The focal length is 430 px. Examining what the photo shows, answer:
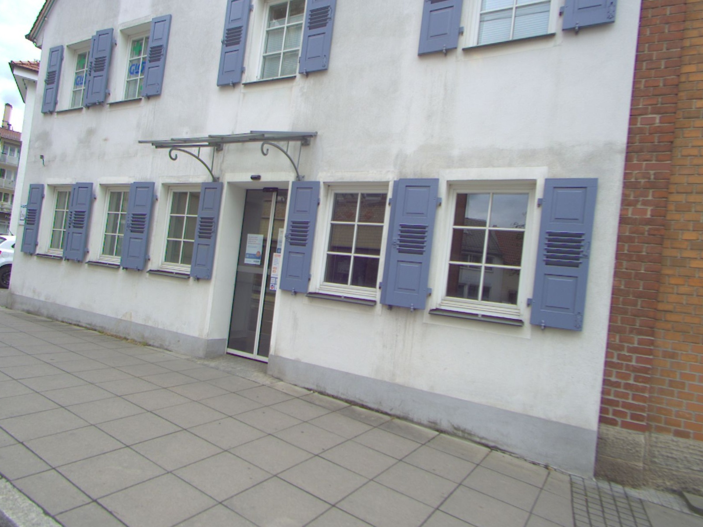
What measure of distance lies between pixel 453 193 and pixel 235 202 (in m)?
3.15

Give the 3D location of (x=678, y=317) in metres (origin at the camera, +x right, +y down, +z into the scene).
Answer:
(2.85, 0.46, 3.94)

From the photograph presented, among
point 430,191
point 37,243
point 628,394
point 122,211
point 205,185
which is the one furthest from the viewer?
point 37,243

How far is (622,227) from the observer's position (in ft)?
13.0

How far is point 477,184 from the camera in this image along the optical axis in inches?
184

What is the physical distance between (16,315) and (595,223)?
930cm

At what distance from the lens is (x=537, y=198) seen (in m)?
4.41

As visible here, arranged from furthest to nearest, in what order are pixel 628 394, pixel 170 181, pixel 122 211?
pixel 122 211 > pixel 170 181 > pixel 628 394

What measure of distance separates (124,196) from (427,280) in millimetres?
5675

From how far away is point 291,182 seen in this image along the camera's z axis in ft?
18.3

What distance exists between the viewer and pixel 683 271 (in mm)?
3936

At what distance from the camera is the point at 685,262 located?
12.9 feet

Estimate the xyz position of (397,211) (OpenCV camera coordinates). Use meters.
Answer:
(0.49, -0.54, 4.76)

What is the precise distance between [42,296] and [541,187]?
28.3 ft

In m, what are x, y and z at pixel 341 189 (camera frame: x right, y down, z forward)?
(-0.13, -0.89, 5.43)

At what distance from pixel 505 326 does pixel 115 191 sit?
6754mm

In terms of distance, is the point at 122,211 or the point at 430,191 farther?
the point at 122,211

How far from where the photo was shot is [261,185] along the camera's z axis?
6.08 metres

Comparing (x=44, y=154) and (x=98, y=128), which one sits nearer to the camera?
(x=98, y=128)

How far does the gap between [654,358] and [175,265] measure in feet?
19.9

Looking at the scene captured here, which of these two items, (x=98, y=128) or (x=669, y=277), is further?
(x=98, y=128)

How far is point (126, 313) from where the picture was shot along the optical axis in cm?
679

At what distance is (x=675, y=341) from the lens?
390 cm
